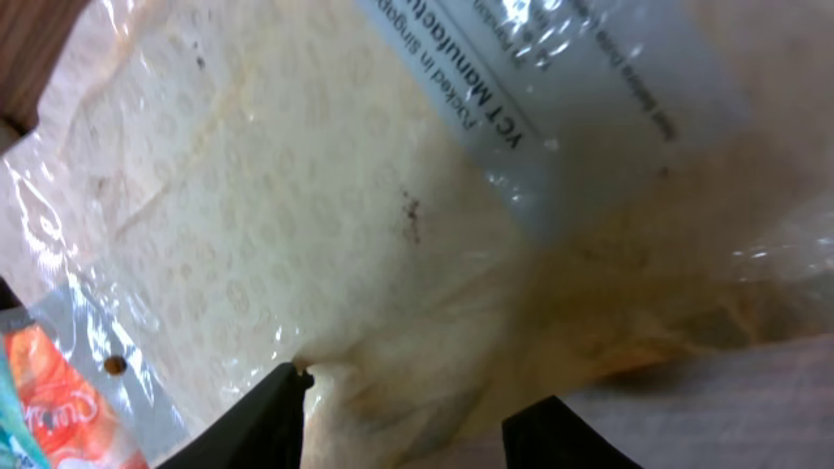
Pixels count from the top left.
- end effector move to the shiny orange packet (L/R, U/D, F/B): Left: 0.130 m / down: 0.058 m / forward: 0.042 m.
